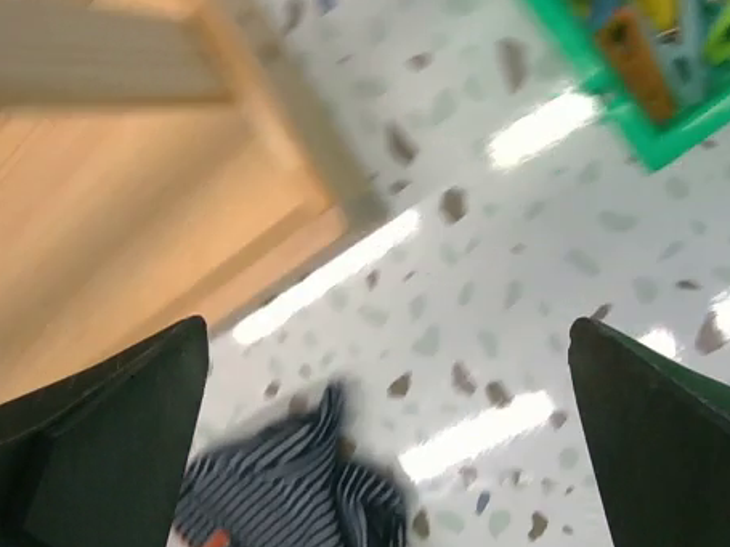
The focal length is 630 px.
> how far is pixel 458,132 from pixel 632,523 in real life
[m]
0.256
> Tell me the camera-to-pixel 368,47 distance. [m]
0.345
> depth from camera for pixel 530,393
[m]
0.350
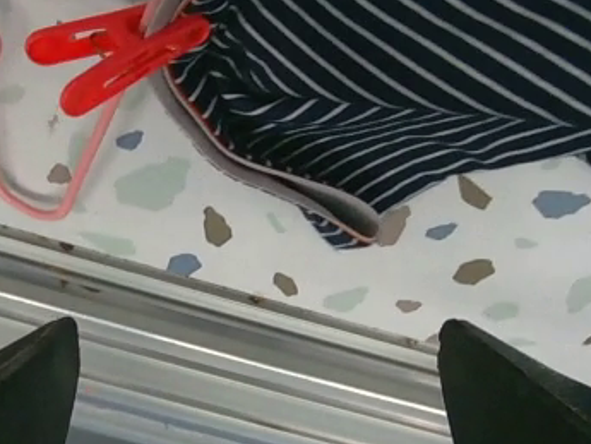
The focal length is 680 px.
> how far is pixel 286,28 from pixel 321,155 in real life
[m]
0.040
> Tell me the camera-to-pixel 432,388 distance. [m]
0.312
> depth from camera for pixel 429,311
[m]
0.281
